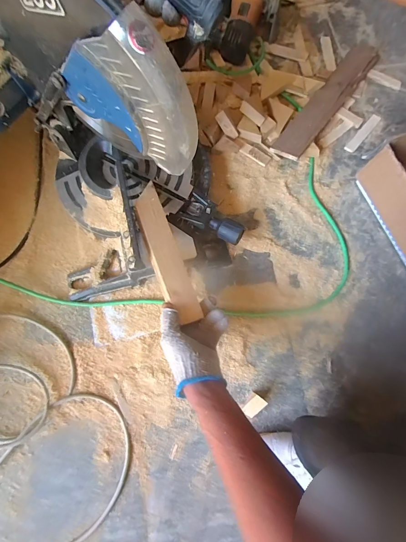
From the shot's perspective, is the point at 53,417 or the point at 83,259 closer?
the point at 53,417

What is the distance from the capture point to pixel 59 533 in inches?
18.61

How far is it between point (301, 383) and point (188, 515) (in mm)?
286

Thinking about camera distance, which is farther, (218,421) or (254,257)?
(254,257)

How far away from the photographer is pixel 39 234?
60.7cm

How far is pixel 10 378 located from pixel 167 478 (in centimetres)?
32.7

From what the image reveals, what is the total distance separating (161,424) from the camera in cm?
51.7

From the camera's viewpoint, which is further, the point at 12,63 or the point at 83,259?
the point at 83,259

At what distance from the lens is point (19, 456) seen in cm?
49.4

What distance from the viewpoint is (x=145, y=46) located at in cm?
28.0

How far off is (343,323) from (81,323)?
49.8 centimetres

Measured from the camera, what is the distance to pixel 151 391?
1.739 feet

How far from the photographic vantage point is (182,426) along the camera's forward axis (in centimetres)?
51.6

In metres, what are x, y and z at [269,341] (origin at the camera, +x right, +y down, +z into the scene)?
(0.125, 0.133, 0.555)

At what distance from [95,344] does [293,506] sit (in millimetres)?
395

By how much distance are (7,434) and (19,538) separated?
0.509 feet

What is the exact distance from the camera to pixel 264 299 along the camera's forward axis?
1.879 feet

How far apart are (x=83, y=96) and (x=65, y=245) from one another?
0.310m

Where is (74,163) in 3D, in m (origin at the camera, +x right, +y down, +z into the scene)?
(-0.251, -0.210, 0.576)

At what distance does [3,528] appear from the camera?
0.471m

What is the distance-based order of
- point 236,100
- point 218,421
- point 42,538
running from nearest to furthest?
1. point 218,421
2. point 42,538
3. point 236,100

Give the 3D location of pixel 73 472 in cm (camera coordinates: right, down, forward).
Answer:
(-21.7, 33.9, 49.6)

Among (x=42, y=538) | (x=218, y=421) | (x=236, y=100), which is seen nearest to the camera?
(x=218, y=421)
